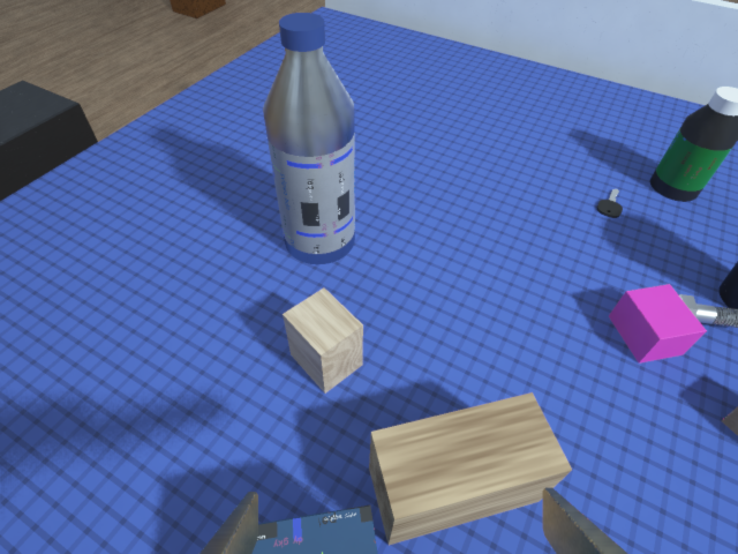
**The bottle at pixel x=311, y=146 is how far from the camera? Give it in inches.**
Measured from the camera, the bottle at pixel x=311, y=146 is 13.6 in away.

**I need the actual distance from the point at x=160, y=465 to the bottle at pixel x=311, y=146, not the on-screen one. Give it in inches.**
The real-world distance between the point at x=160, y=465 and the bottle at pixel x=311, y=146 is approximately 9.8 in.

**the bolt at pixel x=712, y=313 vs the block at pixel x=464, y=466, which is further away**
Ranking the bolt at pixel x=712, y=313 and the block at pixel x=464, y=466 by depth, the farther comes out as the bolt.

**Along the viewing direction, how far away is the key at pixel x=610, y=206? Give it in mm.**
Seen from the camera, the key at pixel x=610, y=206 lies at a depth of 504 mm.

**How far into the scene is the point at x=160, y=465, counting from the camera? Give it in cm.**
Looking through the camera, the point at x=160, y=465 is about 32.5 cm away.

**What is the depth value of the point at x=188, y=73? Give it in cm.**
The point at x=188, y=73 has a depth from the camera of 194.9 cm.

